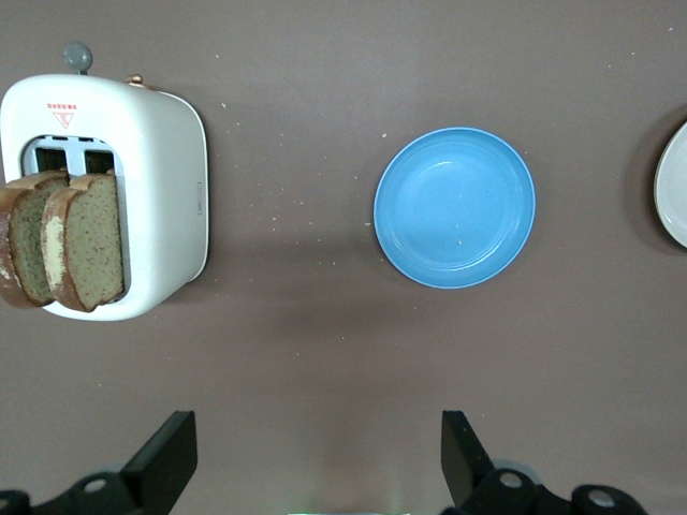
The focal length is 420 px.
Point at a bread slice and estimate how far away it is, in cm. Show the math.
Pixel: (25, 289)
Endpoints: (34, 174), (34, 306)
Size in the image = 306 - 174 = 132 px
Actual size ≈ 10.7 cm
Distance from the camera = focal length · actual size / size in the image = 420 · 10.7 / 132 = 34.0 cm
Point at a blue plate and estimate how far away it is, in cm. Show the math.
Pixel: (454, 201)
Endpoints: (374, 208), (535, 208)
Size in the image = 535 - 374 = 161 px
Actual size ≈ 19.9 cm
Distance from the camera = focal length · actual size / size in the image = 420 · 19.9 / 161 = 51.9 cm
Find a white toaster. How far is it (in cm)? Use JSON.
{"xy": [84, 123], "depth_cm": 34.6}
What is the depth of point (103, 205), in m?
0.346
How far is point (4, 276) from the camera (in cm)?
30.6
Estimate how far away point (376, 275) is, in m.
0.550
